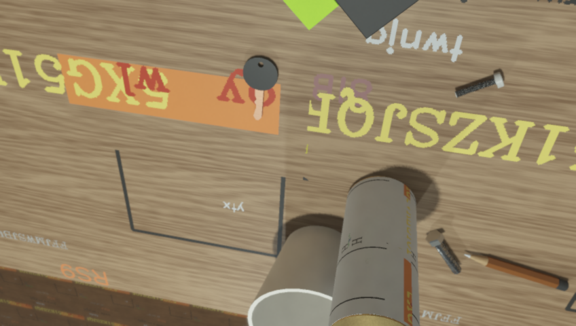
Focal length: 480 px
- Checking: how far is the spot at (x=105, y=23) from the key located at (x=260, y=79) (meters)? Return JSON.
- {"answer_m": 0.115}
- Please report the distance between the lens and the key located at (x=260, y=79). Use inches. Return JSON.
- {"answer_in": 13.1}
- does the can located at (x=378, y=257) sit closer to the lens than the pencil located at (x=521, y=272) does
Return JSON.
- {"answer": true}
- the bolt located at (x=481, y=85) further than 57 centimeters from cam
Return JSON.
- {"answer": false}
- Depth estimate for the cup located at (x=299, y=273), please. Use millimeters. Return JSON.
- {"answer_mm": 352}
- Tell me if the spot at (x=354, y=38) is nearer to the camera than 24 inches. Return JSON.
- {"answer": true}
